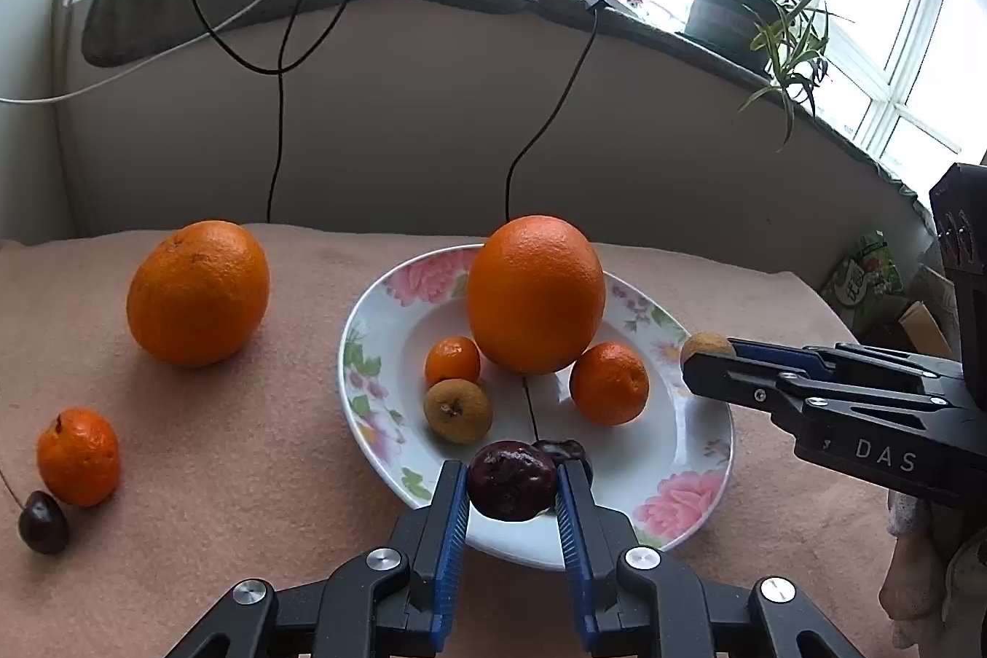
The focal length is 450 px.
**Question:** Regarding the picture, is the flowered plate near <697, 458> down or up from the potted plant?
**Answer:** Down

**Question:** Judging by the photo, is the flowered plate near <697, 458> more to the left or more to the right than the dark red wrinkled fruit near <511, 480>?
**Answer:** Right

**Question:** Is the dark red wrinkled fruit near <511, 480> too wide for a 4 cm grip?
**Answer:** No

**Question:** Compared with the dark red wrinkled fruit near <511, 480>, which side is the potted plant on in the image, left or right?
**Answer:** Right

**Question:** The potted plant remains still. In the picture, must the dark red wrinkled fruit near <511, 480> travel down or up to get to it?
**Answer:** Up

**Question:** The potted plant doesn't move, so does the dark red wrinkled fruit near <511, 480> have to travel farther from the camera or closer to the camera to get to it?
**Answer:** Farther

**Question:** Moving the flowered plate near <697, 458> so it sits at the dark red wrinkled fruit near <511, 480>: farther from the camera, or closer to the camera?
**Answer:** Closer

